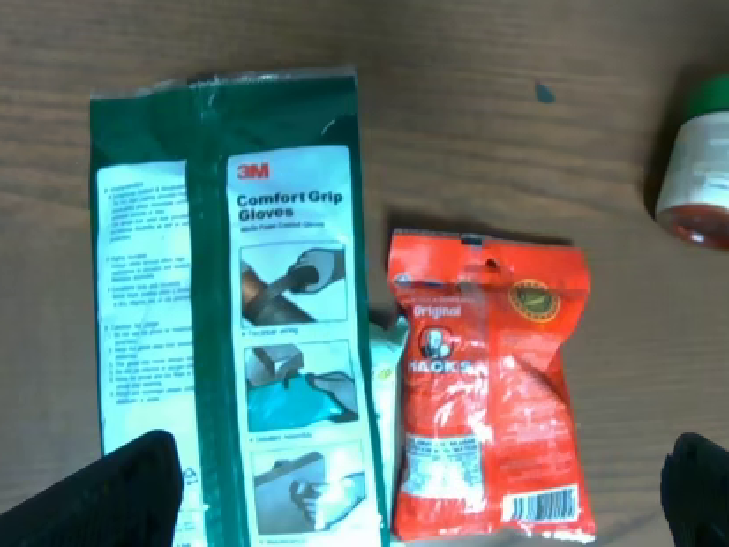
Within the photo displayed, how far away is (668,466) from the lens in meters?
0.091

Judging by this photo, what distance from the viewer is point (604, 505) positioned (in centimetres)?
32.7

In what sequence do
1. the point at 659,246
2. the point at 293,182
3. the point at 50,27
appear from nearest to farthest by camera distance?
the point at 293,182 < the point at 50,27 < the point at 659,246

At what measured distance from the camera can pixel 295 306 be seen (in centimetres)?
27.4

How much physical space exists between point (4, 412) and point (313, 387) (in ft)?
0.508

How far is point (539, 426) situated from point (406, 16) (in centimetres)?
24.5

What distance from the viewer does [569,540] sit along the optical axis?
324 mm

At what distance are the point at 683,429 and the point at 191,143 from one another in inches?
12.90

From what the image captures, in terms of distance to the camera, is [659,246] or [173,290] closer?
[173,290]

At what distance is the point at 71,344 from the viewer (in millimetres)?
302

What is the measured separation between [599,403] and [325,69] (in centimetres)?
25.2

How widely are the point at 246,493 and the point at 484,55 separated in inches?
10.74

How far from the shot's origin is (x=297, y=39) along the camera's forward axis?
32.6cm

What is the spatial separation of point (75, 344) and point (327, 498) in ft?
0.489

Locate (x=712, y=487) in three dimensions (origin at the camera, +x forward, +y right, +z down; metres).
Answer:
(0.077, 0.049, 0.030)

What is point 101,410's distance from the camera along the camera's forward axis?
290mm

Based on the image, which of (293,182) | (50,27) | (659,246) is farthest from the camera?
(659,246)

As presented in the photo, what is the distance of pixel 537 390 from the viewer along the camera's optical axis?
295mm

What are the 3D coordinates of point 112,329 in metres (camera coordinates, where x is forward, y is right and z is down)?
(0.292, -0.122, 0.027)

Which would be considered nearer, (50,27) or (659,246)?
(50,27)

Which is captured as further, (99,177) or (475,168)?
(475,168)

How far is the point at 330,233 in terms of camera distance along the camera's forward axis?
0.917 feet

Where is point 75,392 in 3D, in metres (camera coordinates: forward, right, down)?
(0.301, -0.144, 0.059)
